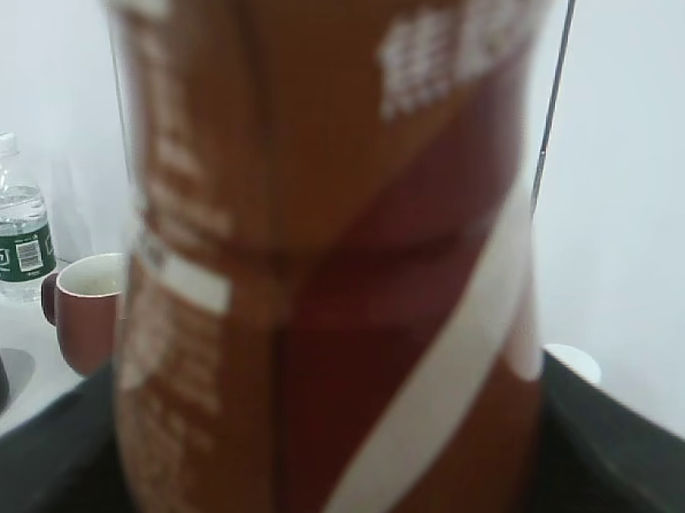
Prompt: Compute the norm of the vector from the point at (578, 271) to the point at (77, 284). I need it in inches. Round it. Number only.
Response: 16

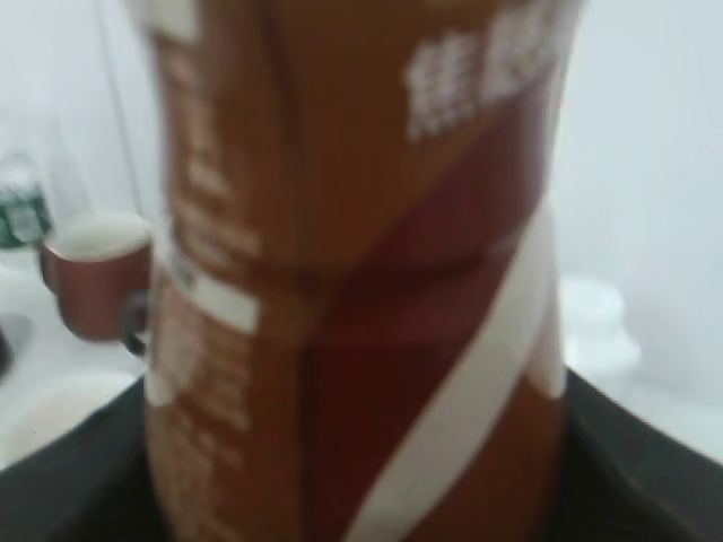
Prompt: Compute the norm of the vector from the point at (673, 93) to the point at (19, 104). I need it in inches. Round it. Number only.
Response: 25

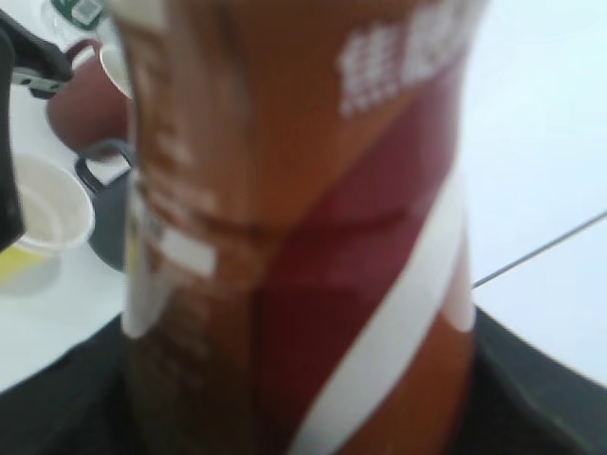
Prompt: Compute the norm of the vector from the point at (46, 393) to the point at (69, 265). I need it in inches. Round it. Number only.
Response: 12

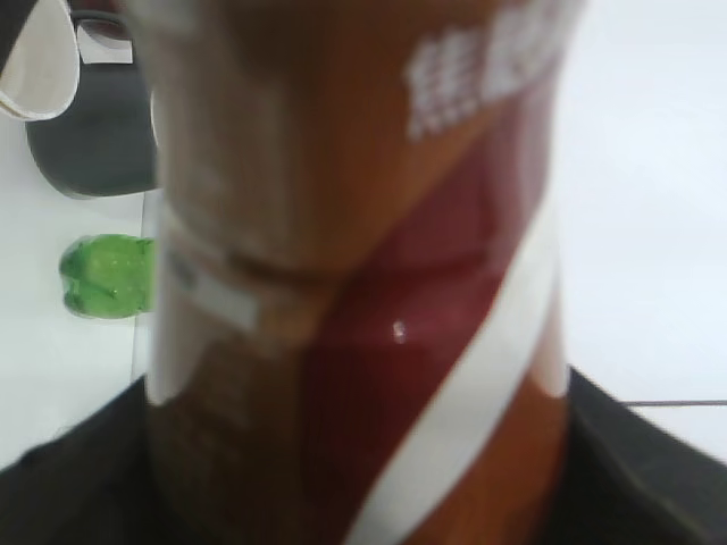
Prompt: Compute the norm of the vector from the point at (610, 265) to the point at (140, 292). I need it in inches. Round it. Number only.
Response: 16

